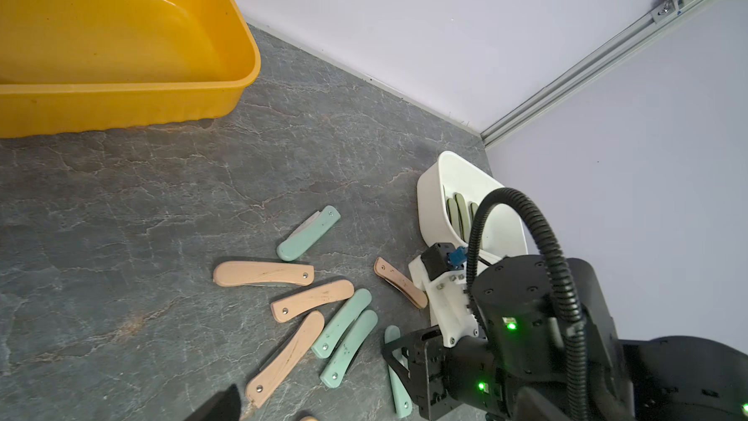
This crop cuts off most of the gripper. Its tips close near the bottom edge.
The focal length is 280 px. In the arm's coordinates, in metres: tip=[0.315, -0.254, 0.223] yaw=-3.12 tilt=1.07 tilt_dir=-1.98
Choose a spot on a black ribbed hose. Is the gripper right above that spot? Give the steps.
Black ribbed hose: pixel (567, 302)
Spot straight below the gripper: (223, 399)
Offset right in the picture ≈ 0.094 m
Offset up in the picture ≈ 0.041 m
Picture right, in the arm's axes = (cos(yaw), sin(yaw)) = (cos(-3.12), sin(-3.12)) = (-1.000, -0.022)
Picture up, in the arm's axes = (-sin(yaw), cos(yaw)) = (0.022, -1.000)
Move = offset right · picture right + offset up · picture up = 0.094 · (-1.000, -0.022) + 0.041 · (0.022, -1.000) = (-0.093, -0.043) m
Goal = tip + move = (0.315, -0.254) + (-0.093, -0.043) = (0.222, -0.297) m
Length of the move = √((-0.093)² + (-0.043)²) = 0.102 m
Lined up (within 0.02 m)? 0.102 ≥ 0.02, so no
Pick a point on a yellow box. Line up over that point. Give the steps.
Yellow box: pixel (70, 65)
Spot straight below the gripper: (223, 399)
Offset right in the picture ≈ -0.177 m
Offset up in the picture ≈ 0.246 m
Picture right, in the arm's axes = (cos(yaw), sin(yaw)) = (cos(-3.12), sin(-3.12)) = (-1.000, -0.022)
Picture up, in the arm's axes = (-sin(yaw), cos(yaw)) = (0.022, -1.000)
Move = offset right · picture right + offset up · picture up = -0.177 · (-1.000, -0.022) + 0.246 · (0.022, -1.000) = (0.182, -0.242) m
Goal = tip + move = (0.315, -0.254) + (0.182, -0.242) = (0.497, -0.496) m
Length of the move = √(0.182² + (-0.242)²) = 0.303 m
Already lined up (within 0.02 m)? 0.303 ≥ 0.02, so no
